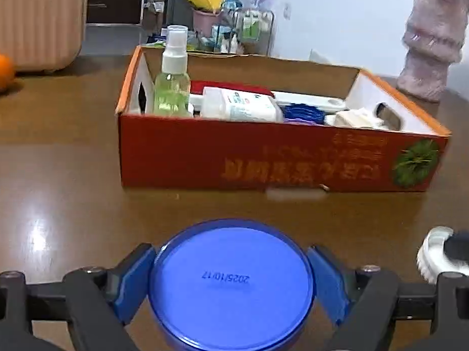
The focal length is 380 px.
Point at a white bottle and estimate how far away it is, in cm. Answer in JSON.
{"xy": [240, 106], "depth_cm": 39.8}
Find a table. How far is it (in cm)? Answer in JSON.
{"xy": [8, 196], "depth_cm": 28.1}
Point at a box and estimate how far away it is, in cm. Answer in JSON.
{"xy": [281, 166], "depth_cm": 32.9}
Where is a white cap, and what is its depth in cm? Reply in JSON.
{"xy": [437, 257], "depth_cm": 21.0}
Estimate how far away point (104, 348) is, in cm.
6.3
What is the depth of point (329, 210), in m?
0.331
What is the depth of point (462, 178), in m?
0.426
